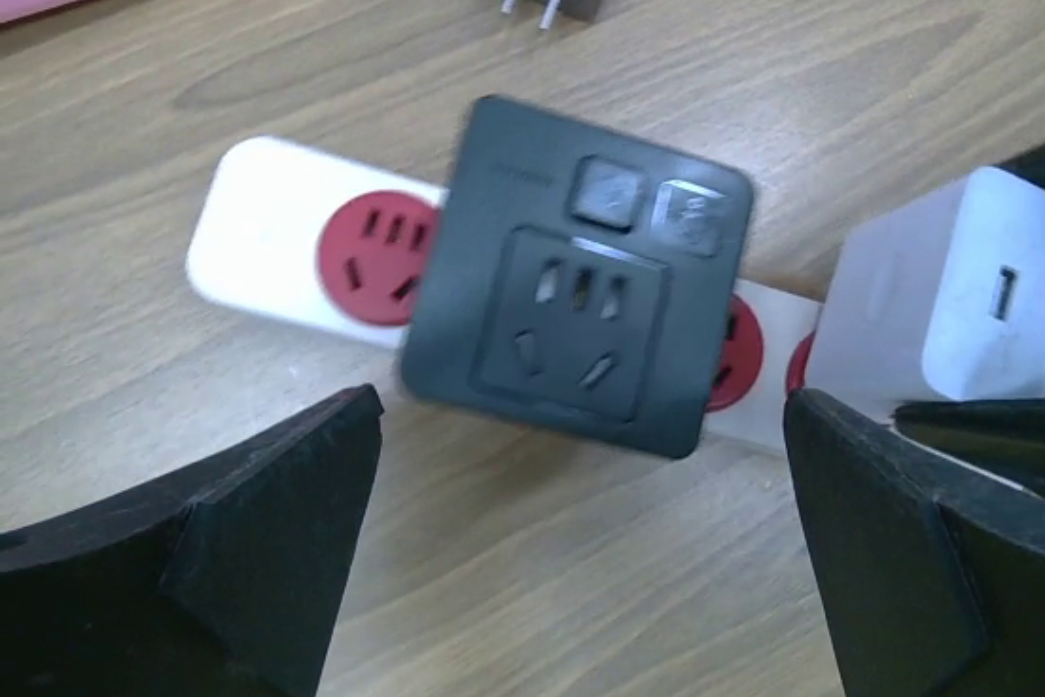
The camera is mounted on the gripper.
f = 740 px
Query: Which side of the photo is the white charger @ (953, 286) not on, left or right?
A. right
B. left
Result: B
Query: Would turning the camera right reduce the error in centring the white charger?
A. yes
B. no
Result: A
Query: Is the white power strip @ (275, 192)'s pixel column index in the image lower than the black square socket adapter's?
A. no
B. yes
Result: B
Query: Scanning upward from the bottom edge of the image, which of the black square socket adapter or the white power strip do you hit first?
A. the white power strip
B. the black square socket adapter
Result: B
Query: If the photo were rotated 90 degrees clockwise, which would be further right: the white power strip or the black square socket adapter?
A. the white power strip
B. the black square socket adapter
Result: A
Query: After rotating the picture half a turn, is the black square socket adapter on the right or left of the white power strip?
A. left
B. right
Result: A
